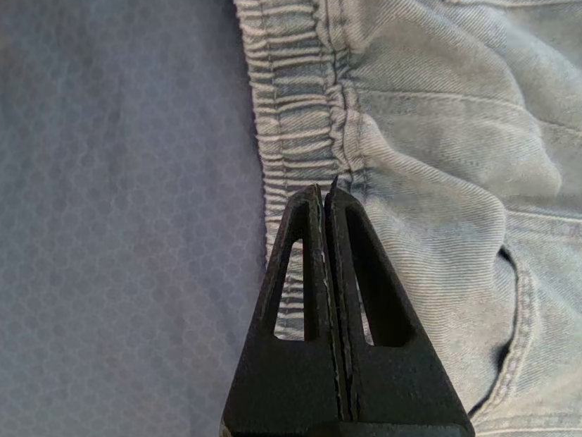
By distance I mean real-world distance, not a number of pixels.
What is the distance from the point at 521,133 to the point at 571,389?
0.137 m

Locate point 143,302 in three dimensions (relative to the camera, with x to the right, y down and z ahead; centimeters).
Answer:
(-6.9, 3.9, 21.3)

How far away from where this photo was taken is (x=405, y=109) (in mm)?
218

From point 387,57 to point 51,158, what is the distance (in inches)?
6.44

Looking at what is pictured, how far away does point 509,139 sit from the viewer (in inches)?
8.94

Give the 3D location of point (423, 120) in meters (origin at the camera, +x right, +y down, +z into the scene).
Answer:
(0.062, -0.046, 0.218)

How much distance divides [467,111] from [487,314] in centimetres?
9.5

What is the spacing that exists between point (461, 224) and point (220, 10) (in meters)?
0.153

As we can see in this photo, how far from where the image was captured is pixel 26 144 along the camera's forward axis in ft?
0.676

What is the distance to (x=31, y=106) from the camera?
0.682ft

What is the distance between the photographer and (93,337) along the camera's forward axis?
8.29 inches

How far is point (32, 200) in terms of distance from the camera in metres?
0.205

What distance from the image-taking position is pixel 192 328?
22.0 centimetres

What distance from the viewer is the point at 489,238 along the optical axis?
207mm

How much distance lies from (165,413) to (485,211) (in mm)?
181

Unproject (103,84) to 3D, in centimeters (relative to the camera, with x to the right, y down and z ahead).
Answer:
(-8.7, -6.2, 21.0)

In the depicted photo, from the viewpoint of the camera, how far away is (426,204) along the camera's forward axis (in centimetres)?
20.7

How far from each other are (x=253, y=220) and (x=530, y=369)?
15.3 centimetres
